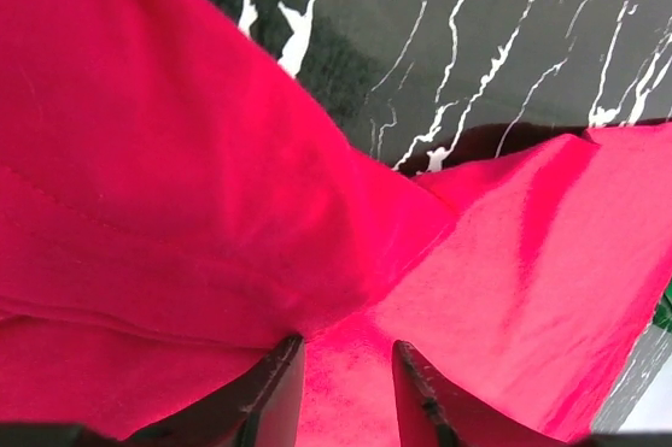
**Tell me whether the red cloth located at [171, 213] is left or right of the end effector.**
left

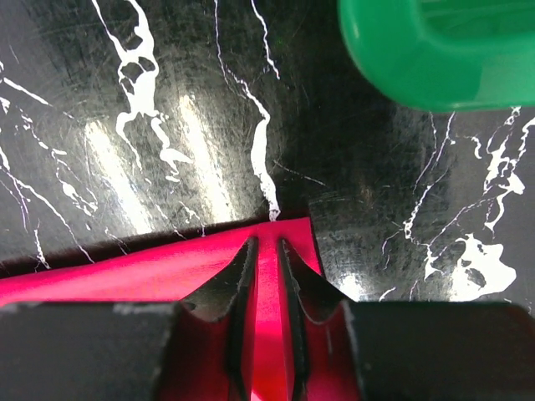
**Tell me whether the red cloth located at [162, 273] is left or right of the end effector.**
left

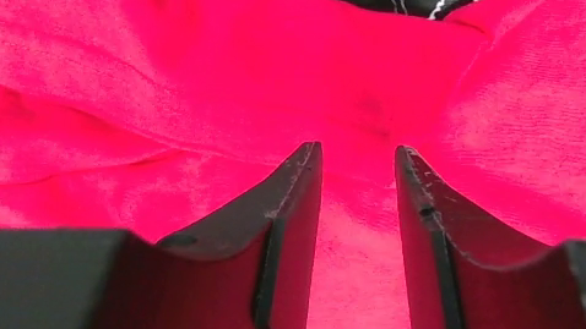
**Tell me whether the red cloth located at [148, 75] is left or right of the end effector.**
left

